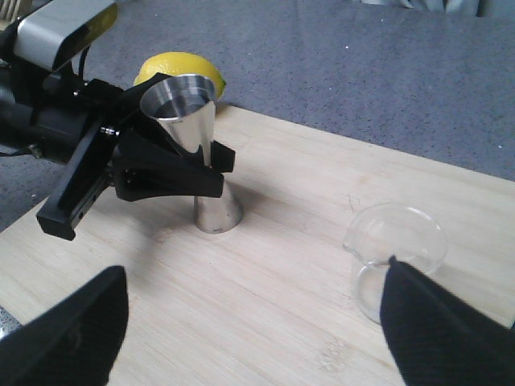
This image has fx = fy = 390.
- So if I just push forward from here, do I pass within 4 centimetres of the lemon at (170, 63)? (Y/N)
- N
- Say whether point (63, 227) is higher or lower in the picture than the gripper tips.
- Higher.
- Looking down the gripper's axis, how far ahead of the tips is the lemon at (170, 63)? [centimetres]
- About 31 centimetres.
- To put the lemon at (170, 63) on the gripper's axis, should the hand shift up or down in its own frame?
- Up.
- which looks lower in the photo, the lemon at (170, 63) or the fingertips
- The fingertips.
